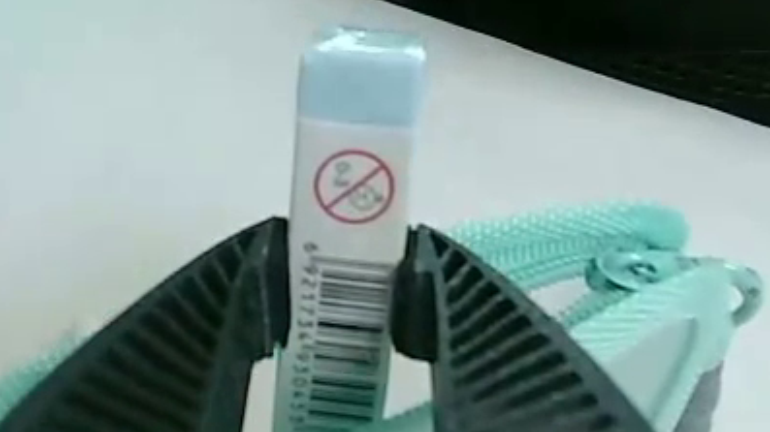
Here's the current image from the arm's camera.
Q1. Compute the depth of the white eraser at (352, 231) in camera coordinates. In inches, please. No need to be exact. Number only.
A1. 5

